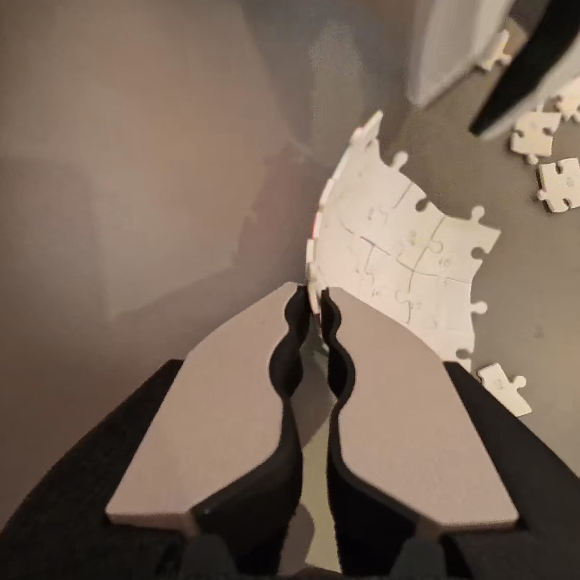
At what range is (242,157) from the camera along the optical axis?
0.612 ft

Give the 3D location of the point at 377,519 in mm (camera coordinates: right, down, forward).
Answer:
(15, 38, 64)

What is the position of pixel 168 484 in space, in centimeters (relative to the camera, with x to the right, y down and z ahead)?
(-2.0, 3.2, 6.6)

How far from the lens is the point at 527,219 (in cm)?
21.5

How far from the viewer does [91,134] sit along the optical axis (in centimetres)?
17.4

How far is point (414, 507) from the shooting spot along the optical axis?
0.061 metres

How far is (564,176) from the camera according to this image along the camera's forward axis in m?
0.223

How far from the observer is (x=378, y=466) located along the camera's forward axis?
68 millimetres

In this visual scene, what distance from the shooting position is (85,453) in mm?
72

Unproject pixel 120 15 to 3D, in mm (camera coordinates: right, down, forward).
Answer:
(-69, -113, 189)

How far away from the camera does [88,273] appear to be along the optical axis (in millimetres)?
161

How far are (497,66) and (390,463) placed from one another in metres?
0.246

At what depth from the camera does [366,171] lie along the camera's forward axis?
163 millimetres
